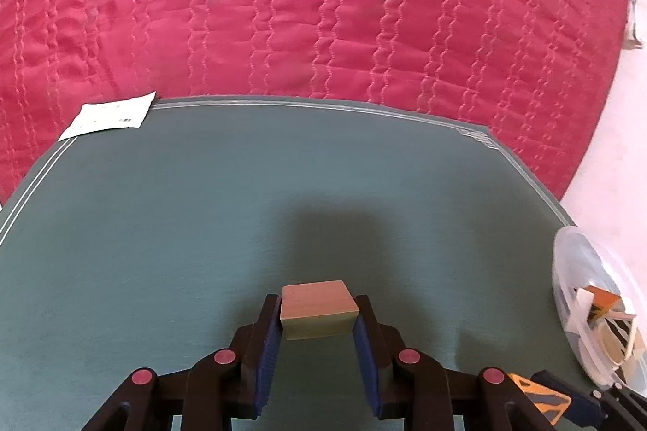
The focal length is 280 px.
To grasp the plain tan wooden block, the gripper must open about 0.03 m.
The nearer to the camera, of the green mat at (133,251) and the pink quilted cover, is the green mat.
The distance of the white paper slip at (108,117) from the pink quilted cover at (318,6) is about 0.35 m.
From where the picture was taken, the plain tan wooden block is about 0.11 m away.
